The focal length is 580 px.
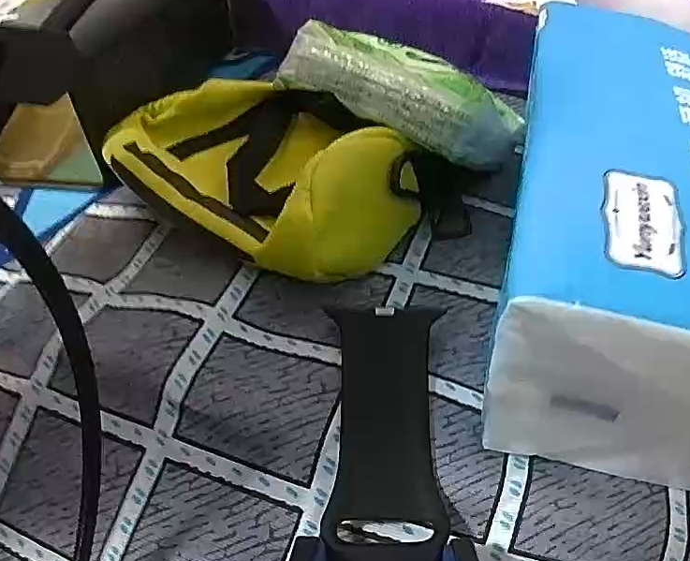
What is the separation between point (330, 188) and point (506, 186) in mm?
72

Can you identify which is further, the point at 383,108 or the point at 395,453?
the point at 383,108

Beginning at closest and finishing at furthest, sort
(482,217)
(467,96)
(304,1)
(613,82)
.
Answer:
(613,82) < (467,96) < (482,217) < (304,1)

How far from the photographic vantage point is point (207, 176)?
0.182m

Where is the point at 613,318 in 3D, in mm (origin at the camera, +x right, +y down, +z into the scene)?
(44, 5, 88)

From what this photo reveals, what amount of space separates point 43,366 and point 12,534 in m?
0.049

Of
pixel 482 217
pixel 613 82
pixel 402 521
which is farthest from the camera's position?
pixel 482 217

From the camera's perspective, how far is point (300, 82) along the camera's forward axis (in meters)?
0.190

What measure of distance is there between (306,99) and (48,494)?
0.148 metres

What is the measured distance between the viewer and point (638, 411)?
0.331 ft

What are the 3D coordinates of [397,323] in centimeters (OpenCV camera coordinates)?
(1.4, 1.1, 15.3)

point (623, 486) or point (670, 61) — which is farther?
point (670, 61)

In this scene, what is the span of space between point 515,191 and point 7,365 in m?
0.175

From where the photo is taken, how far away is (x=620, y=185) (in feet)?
0.350

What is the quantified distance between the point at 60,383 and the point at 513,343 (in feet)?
0.398

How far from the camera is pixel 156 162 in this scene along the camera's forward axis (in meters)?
0.187

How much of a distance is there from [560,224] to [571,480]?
0.062 metres

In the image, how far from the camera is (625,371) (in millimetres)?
94

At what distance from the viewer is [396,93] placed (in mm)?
173

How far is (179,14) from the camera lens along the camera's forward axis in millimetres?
221

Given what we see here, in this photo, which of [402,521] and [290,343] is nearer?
[402,521]

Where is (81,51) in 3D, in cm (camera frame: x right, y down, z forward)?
(-9.1, -8.5, 17.7)

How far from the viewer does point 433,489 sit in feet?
0.398
